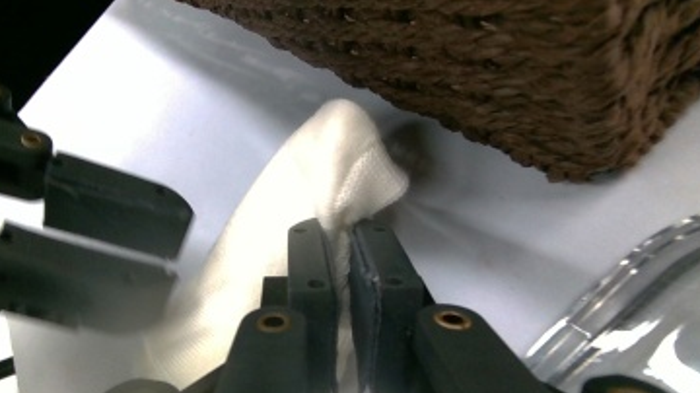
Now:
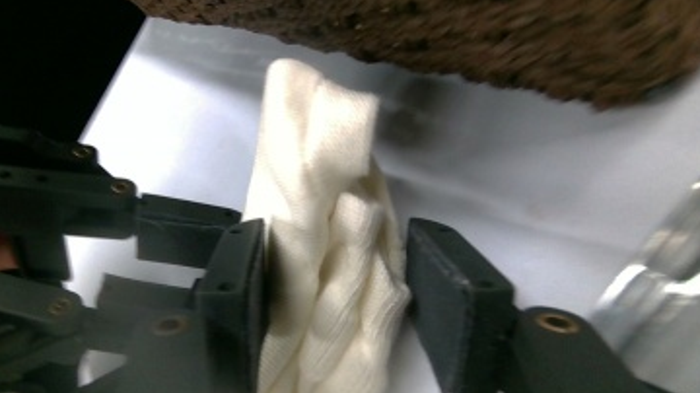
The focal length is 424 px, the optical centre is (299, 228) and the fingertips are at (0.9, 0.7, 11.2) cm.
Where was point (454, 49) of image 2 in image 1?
[440, 98]
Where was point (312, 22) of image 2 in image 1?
[308, 37]
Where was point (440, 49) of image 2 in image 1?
[427, 94]
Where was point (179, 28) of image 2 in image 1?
[163, 1]
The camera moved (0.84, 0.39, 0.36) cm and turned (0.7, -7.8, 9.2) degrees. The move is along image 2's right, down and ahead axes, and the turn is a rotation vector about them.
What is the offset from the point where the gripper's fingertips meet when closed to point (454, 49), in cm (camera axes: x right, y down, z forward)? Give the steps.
In image 1: (440, 98)
Lens distortion: small
With the camera's turn undone = (440, 98) rotated by (-0.7, 7.8, -9.2) degrees = (483, 70)
Disparity in x = 483 - 454 = 29 px
Pixels from centre = 483 - 299 = 184 px
Depth = (focal length * move right - pixels from centre * move ahead) / disparity = (424 * 0.84 - 184 * 0.36) / 29 = (356.16 - 66.24) / 29 = 289.92 / 29 = 10.0 cm
Right of the camera = (x - centre x) * depth / focal length = (454 - 299) * 10.0 / 424 = 3.7 cm
Down from the camera = (y - centre y) * depth / focal length = (49 - 228) * 10.0 / 424 = -4.2 cm
From the fingertips = (right, down, depth) - fingertips = (3.7, -4.2, 10.0) - (0.9, 0.7, 11.2) = (2.8, -4.9, -1.2) cm
Would closing now pinch that exact spot? no
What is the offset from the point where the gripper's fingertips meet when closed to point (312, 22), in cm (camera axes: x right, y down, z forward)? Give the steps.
In image 1: (308, 37)
Lens distortion: small
With the camera's turn undone = (308, 37) rotated by (-0.7, 7.8, -9.2) degrees = (335, 38)
Disparity in x = 335 - 312 = 23 px
Pixels from centre = 335 - 299 = 36 px
Depth = (focal length * move right - pixels from centre * move ahead) / disparity = (424 * 0.84 - 36 * 0.36) / 23 = (356.16 - 12.96) / 23 = 343.2 / 23 = 14.9 cm
Right of the camera = (x - centre x) * depth / focal length = (312 - 299) * 14.9 / 424 = 0.5 cm
Down from the camera = (y - centre y) * depth / focal length = (22 - 228) * 14.9 / 424 = -7.2 cm
From the fingertips = (right, down, depth) - fingertips = (0.5, -7.2, 14.9) - (0.9, 0.7, 11.2) = (-0.4, -7.9, 3.7) cm
Would closing now pinch that exact spot? no
